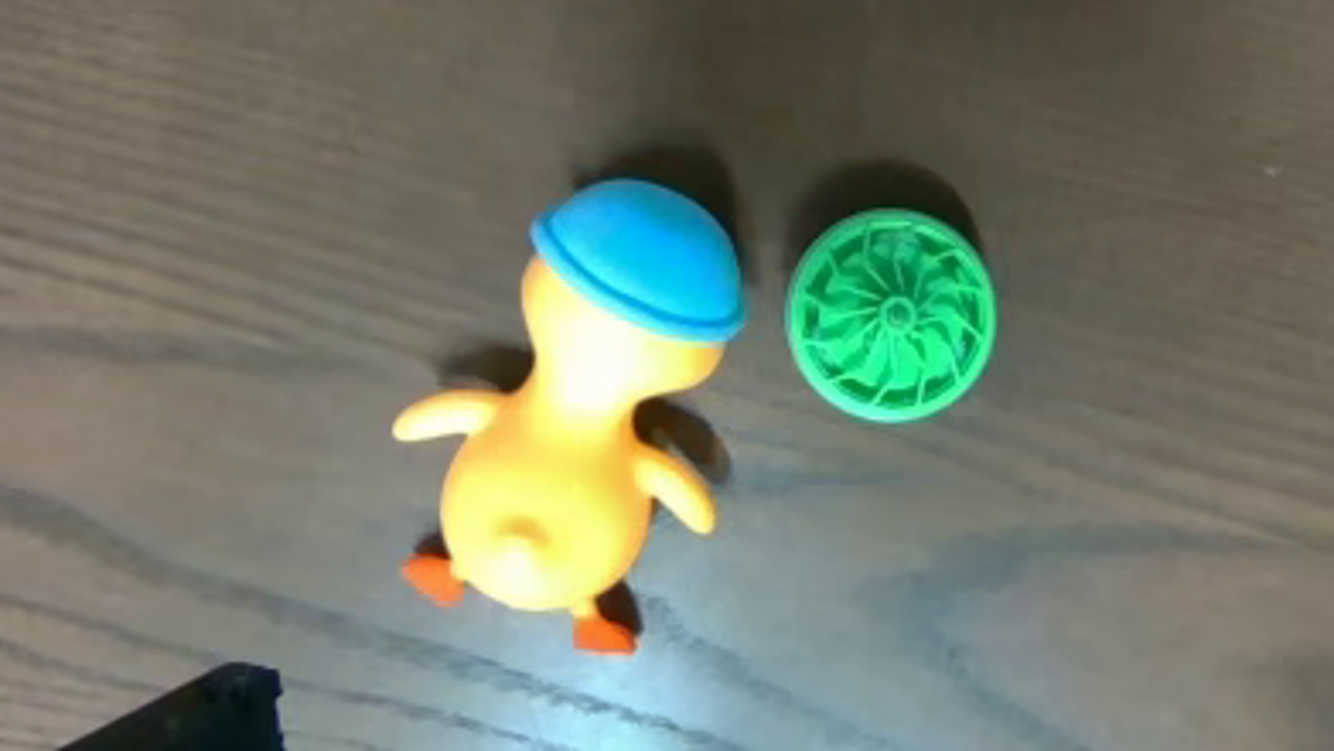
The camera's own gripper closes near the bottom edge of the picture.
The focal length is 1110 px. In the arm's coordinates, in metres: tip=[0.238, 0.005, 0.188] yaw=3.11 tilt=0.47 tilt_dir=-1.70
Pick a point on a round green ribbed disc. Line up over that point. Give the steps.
Round green ribbed disc: pixel (895, 295)
Going straight down, the gripper lands at: (759, 469)
Gap right in the picture ≈ 0.033 m
Gap up in the picture ≈ 0.045 m
Picture right, in the arm's axes = (cos(yaw), sin(yaw)) = (cos(3.11), sin(3.11)) = (-1.000, 0.032)
Picture up, in the arm's axes = (-sin(yaw), cos(yaw)) = (-0.032, -1.000)
Move = gap right × picture right + gap up × picture up = 0.033 × (-1.000, 0.032) + 0.045 × (-0.032, -1.000) = (-0.034, -0.044) m
Goal = tip + move = (0.238, 0.005) + (-0.034, -0.044) = (0.204, -0.039) m
Length of the move = √((-0.034)² + (-0.044)²) = 0.056 m
Lined up already (within 0.02 m)? 0.056 ≥ 0.02, so no
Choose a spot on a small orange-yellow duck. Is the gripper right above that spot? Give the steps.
Small orange-yellow duck: pixel (561, 483)
Going straight down, the gripper lands at: (759, 469)
Gap right in the picture ≈ -0.045 m
Gap up in the picture ≈ 0.002 m
Picture right, in the arm's axes = (cos(yaw), sin(yaw)) = (cos(3.11), sin(3.11)) = (-1.000, 0.032)
Picture up, in the arm's axes = (-sin(yaw), cos(yaw)) = (-0.032, -1.000)
Move = gap right × picture right + gap up × picture up = -0.045 × (-1.000, 0.032) + 0.002 × (-0.032, -1.000) = (0.045, -0.003) m
Goal = tip + move = (0.238, 0.005) + (0.045, -0.003) = (0.283, 0.002) m
Length of the move = √(0.045² + (-0.003)²) = 0.045 m
Lined up (within 0.02 m)? 0.045 ≥ 0.02, so no
